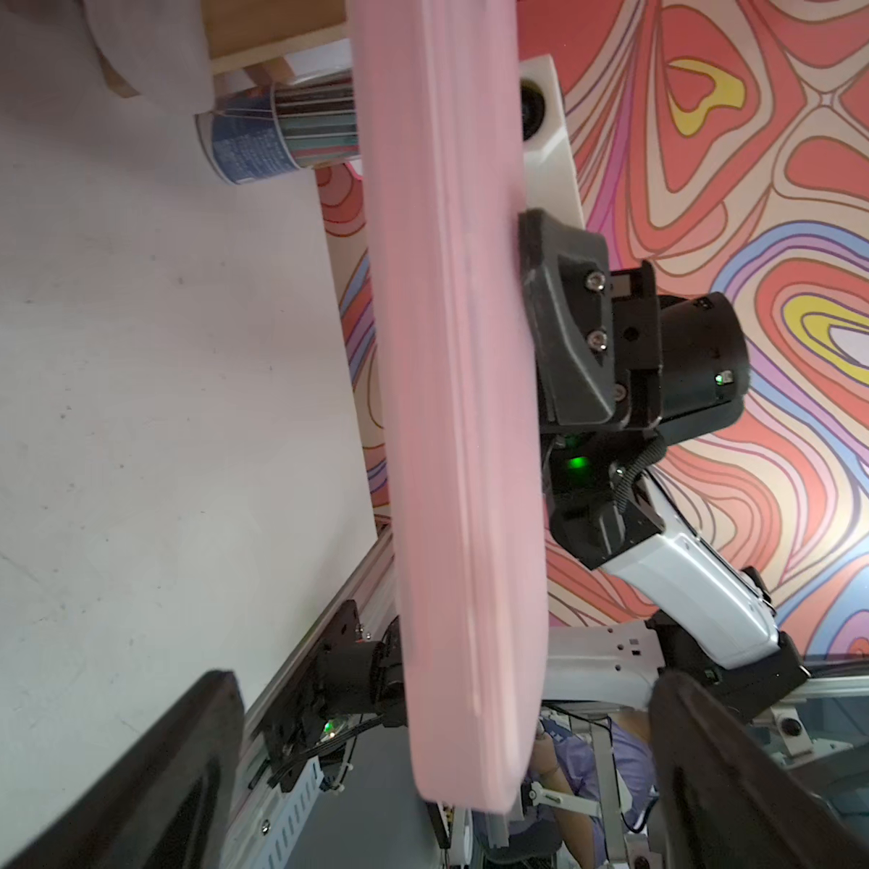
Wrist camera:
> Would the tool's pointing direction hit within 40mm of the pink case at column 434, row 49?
no
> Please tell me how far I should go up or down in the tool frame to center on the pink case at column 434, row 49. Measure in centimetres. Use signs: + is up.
10.5
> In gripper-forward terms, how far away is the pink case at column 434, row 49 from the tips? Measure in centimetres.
4.1
